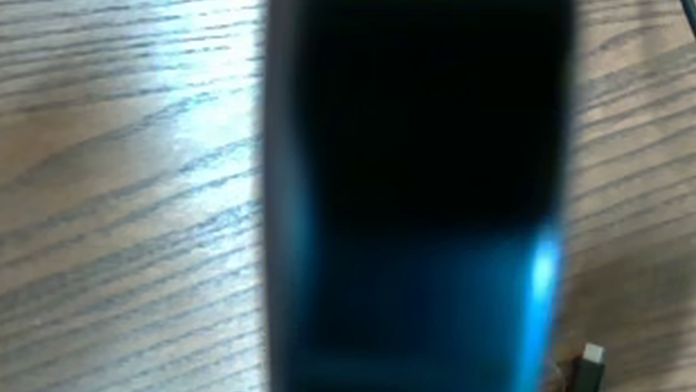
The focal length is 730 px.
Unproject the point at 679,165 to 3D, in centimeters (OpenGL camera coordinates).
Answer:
(14.0, 1.3, -31.1)

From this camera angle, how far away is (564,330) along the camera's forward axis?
0.302m

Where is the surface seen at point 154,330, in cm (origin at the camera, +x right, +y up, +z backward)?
(-6.6, -4.6, -24.8)

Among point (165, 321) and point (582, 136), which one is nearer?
point (165, 321)

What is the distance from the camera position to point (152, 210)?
0.244 meters

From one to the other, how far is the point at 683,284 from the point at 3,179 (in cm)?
27.4

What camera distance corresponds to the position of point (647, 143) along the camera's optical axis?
1.000 ft

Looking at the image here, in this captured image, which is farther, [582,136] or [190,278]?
[582,136]

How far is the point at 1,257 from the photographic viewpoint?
230 millimetres

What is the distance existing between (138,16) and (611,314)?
22.1cm

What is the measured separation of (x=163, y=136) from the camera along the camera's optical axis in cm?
24.2

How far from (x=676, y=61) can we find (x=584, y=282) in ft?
0.324

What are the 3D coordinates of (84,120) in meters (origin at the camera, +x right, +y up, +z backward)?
(-0.084, 0.024, -0.234)

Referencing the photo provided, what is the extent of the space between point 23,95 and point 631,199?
235mm

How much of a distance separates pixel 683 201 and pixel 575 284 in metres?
0.062

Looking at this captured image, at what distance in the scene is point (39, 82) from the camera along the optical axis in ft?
0.749

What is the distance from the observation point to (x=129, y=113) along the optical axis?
0.238 meters

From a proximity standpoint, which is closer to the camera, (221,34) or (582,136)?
(221,34)

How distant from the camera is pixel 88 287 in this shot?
0.786ft

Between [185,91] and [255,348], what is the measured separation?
93 mm

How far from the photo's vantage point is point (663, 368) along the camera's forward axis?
0.322 m
